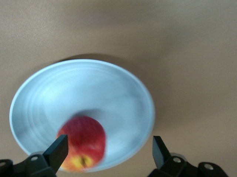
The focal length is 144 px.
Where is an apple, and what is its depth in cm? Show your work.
Location: (82, 142)
Endpoints: (78, 116), (86, 169)
Span in the image = √((86 - 78)² + (169 - 116)²) = 54 px
True span ≈ 7.1 cm
Distance = focal length × true span / span in the image = 144 × 7.1 / 54 = 18.9 cm
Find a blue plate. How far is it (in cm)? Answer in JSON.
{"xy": [44, 96], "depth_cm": 19.6}
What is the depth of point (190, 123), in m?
0.280
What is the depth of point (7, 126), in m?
0.217
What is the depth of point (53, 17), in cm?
16.5
